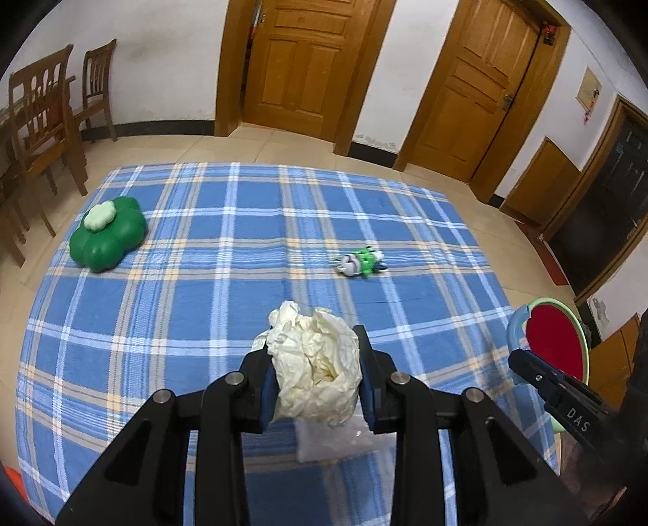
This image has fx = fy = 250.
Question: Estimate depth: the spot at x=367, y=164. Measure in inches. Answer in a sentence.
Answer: Looking through the camera, the spot at x=367, y=164 is about 65.4 inches away.

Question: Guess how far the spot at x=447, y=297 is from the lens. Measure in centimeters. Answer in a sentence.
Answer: The range from the camera to the spot at x=447, y=297 is 24.1 centimeters.

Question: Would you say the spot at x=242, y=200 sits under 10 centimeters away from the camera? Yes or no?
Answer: No

